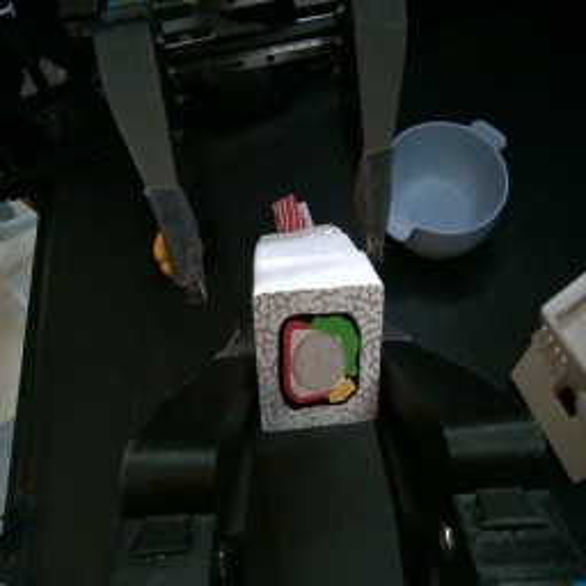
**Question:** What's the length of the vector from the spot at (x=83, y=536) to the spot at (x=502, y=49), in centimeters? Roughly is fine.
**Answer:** 64 centimeters.

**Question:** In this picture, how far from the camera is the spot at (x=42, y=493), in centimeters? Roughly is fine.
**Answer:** 31 centimeters.

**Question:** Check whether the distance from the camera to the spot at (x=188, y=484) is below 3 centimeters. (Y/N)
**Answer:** N.

